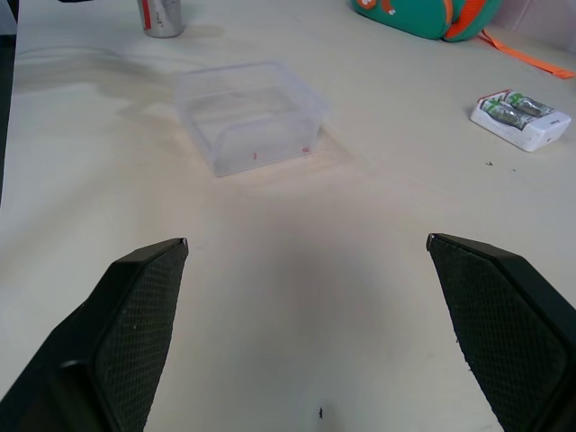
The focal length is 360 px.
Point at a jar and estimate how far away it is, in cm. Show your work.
Location: (160, 16)
Edges: (141, 19), (182, 19)
Apparent span = 182 − 141 = 41 px
Actual span ≈ 5.1 cm
Distance = focal length × actual span / apparent span = 360 × 5.1 / 41 = 44.8 cm
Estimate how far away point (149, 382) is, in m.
0.072
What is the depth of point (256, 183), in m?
0.276
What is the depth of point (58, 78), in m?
0.360
